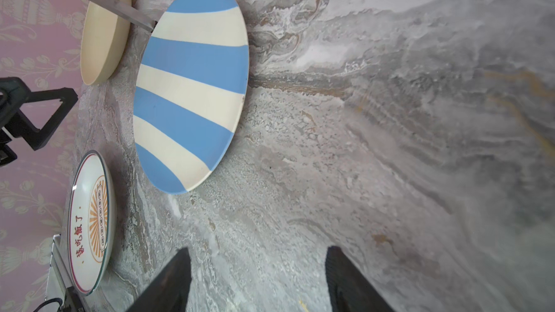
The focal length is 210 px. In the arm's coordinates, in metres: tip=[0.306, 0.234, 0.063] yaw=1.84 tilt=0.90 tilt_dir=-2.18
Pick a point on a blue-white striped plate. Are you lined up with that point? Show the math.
Blue-white striped plate: at (189, 86)
Where the gripper would land, going straight down: (305, 236)
Offset right in the image ≈ -0.120 m
Offset up in the image ≈ 0.123 m
Image right, in the arm's axes = (cos(yaw), sin(yaw)) = (cos(1.84), sin(1.84)) = (-0.266, 0.964)
Image up, in the arm's axes = (-sin(yaw), cos(yaw)) = (-0.964, -0.266)
Move = offset right × image right + offset up × image up = -0.120 × (-0.266, 0.964) + 0.123 × (-0.964, -0.266) = (-0.087, -0.148) m
New position = tip + move = (0.306, 0.234) + (-0.087, -0.148) = (0.219, 0.086) m
Distance to move = √((-0.087)² + (-0.148)²) = 0.172 m
Lined up (within 0.02 m)? 0.172 ≥ 0.02, so no
